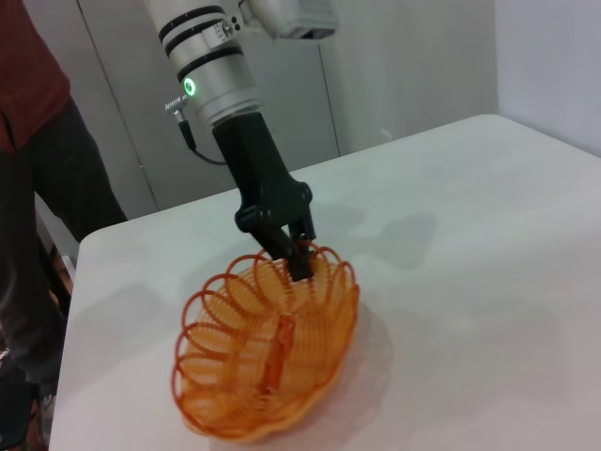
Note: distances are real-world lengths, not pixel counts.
d(the spot at (106, 354), the spot at (547, 165)) ... 20.7 in
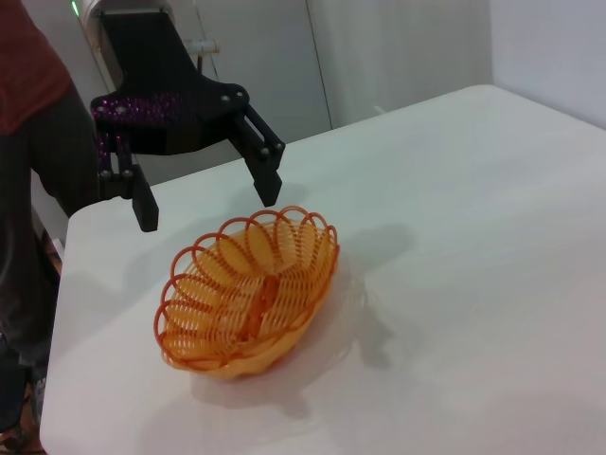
d(the spot at (427, 319), the spot at (351, 266)) ... 4.0 in
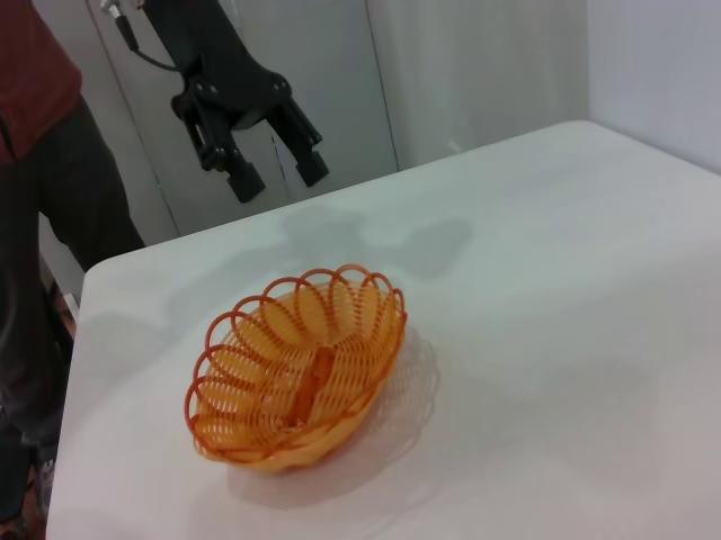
d(the spot at (350, 111), the spot at (598, 124)) ... 43.4 in
